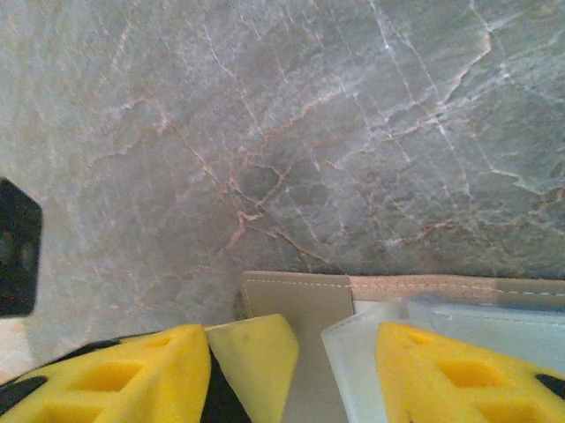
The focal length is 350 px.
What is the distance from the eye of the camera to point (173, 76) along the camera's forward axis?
0.160m

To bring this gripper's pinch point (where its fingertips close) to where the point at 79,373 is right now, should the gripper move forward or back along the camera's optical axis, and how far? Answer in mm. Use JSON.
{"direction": "back", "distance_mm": 27}

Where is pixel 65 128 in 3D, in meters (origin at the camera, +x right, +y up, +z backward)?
(-0.159, 0.058, -0.246)

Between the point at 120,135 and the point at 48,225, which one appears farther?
the point at 48,225

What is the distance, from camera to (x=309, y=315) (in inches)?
5.39

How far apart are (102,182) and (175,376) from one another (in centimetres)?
18.7

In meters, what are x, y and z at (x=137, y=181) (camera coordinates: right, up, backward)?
(-0.086, 0.015, -0.198)

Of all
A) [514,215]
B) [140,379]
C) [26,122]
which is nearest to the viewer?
[140,379]

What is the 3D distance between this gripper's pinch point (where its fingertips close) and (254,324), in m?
0.032

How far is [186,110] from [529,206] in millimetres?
137

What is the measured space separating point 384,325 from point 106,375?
6.4cm

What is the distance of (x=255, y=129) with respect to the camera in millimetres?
135

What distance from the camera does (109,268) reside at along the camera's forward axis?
0.804ft

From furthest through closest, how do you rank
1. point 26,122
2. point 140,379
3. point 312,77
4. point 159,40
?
point 26,122 → point 159,40 → point 312,77 → point 140,379

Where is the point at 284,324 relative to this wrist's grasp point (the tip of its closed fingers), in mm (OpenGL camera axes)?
(-1, -12, -46)

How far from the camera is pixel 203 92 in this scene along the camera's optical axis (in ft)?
0.491

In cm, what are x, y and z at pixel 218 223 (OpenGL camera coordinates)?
(-3.1, -0.7, -16.0)

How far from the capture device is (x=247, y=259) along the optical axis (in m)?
0.153

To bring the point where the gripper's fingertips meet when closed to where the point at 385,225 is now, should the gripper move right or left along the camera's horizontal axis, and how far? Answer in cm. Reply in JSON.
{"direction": "right", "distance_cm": 3.1}

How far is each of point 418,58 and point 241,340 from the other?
10.1 centimetres

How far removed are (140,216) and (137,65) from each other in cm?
8.4

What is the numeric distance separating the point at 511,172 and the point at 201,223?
0.129 meters

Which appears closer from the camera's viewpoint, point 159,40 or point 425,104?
point 425,104

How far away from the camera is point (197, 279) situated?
18.0 cm

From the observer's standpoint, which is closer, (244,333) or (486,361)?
(486,361)

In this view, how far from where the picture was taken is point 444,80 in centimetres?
9.1

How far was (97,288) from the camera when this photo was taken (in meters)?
0.268
